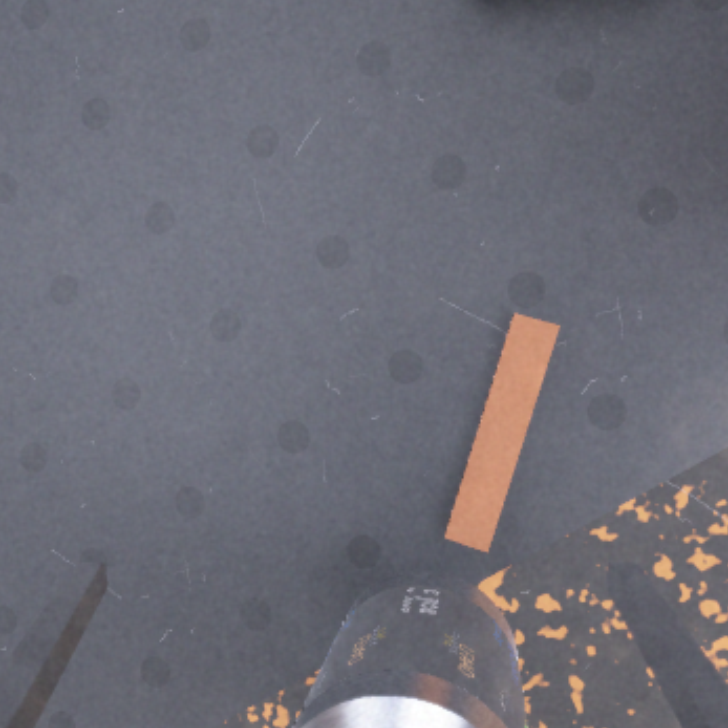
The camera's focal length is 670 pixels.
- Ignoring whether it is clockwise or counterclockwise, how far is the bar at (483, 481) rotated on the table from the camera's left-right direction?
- 74 deg.
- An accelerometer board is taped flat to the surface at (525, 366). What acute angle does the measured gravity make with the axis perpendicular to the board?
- 0 deg.
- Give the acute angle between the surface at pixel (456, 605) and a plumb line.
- 0 deg.
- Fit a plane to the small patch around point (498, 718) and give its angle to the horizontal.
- 90 deg.
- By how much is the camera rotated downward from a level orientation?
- 81 deg.
